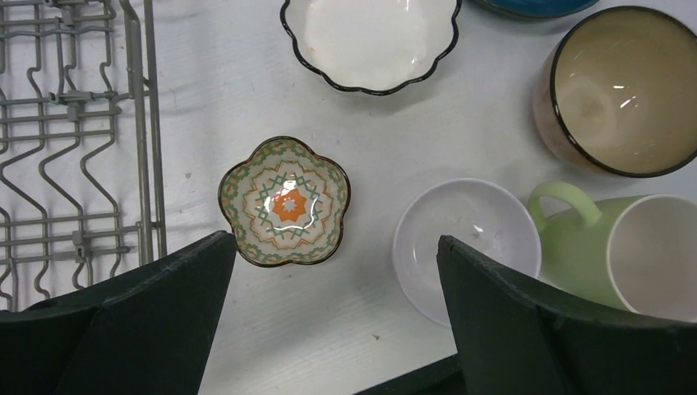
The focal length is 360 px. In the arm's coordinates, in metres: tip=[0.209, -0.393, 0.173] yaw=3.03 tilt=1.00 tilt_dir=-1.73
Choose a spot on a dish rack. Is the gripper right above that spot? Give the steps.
Dish rack: pixel (66, 225)
Spot straight below the gripper: (327, 241)
Error right in the picture: about -0.217 m
Error up in the picture: about 0.010 m
Picture right, in the arm's axes = (cos(yaw), sin(yaw)) = (cos(3.03), sin(3.03)) = (-0.994, 0.111)
Picture up, in the arm's axes = (-sin(yaw), cos(yaw)) = (-0.111, -0.994)
Move = error right * picture right + error up * picture up = -0.217 * (-0.994, 0.111) + 0.010 * (-0.111, -0.994) = (0.215, -0.034) m
New position = tip + move = (0.209, -0.393) + (0.215, -0.034) = (0.424, -0.427) m
Length of the move = sqrt(0.215^2 + (-0.034)^2) = 0.218 m
Lined up (within 0.02 m)? 0.218 >= 0.02, so no
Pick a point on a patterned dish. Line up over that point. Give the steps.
Patterned dish: pixel (283, 191)
Spot straight below the gripper: (327, 241)
Error right in the picture: about -0.038 m
Error up in the picture: about 0.042 m
Picture right, in the arm's axes = (cos(yaw), sin(yaw)) = (cos(3.03), sin(3.03)) = (-0.994, 0.111)
Picture up, in the arm's axes = (-sin(yaw), cos(yaw)) = (-0.111, -0.994)
Move = error right * picture right + error up * picture up = -0.038 * (-0.994, 0.111) + 0.042 * (-0.111, -0.994) = (0.033, -0.046) m
New position = tip + move = (0.209, -0.393) + (0.033, -0.046) = (0.242, -0.439) m
Length of the move = sqrt(0.033^2 + (-0.046)^2) = 0.057 m
Lined up to begin with (within 0.02 m)? 0.057 >= 0.02, so no
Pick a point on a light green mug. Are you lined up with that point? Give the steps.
Light green mug: pixel (598, 251)
Spot straight below the gripper: (327, 241)
Error right in the picture: about 0.166 m
Error up in the picture: about -0.003 m
Picture right, in the arm's axes = (cos(yaw), sin(yaw)) = (cos(3.03), sin(3.03)) = (-0.994, 0.111)
Picture up, in the arm's axes = (-sin(yaw), cos(yaw)) = (-0.111, -0.994)
Move = error right * picture right + error up * picture up = 0.166 * (-0.994, 0.111) + (-0.003) * (-0.111, -0.994) = (-0.165, 0.021) m
New position = tip + move = (0.209, -0.393) + (-0.165, 0.021) = (0.044, -0.372) m
Length of the move = sqrt((-0.165)^2 + 0.021^2) = 0.166 m
Lined up (within 0.02 m)? 0.166 >= 0.02, so no
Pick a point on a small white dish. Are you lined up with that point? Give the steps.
Small white dish: pixel (465, 209)
Spot straight below the gripper: (327, 241)
Error right in the picture: about 0.116 m
Error up in the picture: about 0.029 m
Picture right, in the arm's axes = (cos(yaw), sin(yaw)) = (cos(3.03), sin(3.03)) = (-0.994, 0.111)
Picture up, in the arm's axes = (-sin(yaw), cos(yaw)) = (-0.111, -0.994)
Move = error right * picture right + error up * picture up = 0.116 * (-0.994, 0.111) + 0.029 * (-0.111, -0.994) = (-0.119, -0.016) m
New position = tip + move = (0.209, -0.393) + (-0.119, -0.016) = (0.090, -0.409) m
Length of the move = sqrt((-0.119)^2 + (-0.016)^2) = 0.120 m
Lined up (within 0.02 m)? 0.120 >= 0.02, so no
